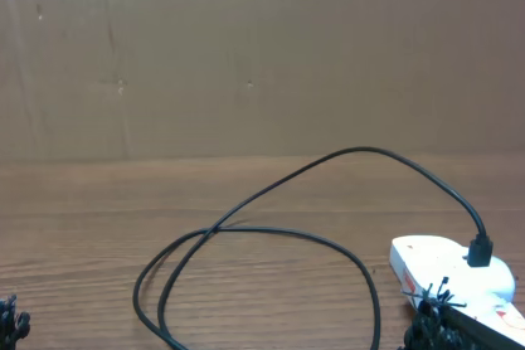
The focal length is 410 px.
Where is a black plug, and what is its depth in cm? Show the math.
Location: (480, 251)
Edge pixels: (476, 266), (484, 234)
Apparent span = sqrt((484 - 476)^2 + (266 - 234)^2) = 33 px
True span ≈ 2.4 cm
Depth = focal length * true span / apparent span = 410 * 2.4 / 33 = 29.8 cm
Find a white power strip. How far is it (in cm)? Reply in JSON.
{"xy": [427, 257], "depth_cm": 31.9}
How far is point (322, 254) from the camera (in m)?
0.407
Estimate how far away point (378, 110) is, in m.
0.599
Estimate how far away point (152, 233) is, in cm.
45.9
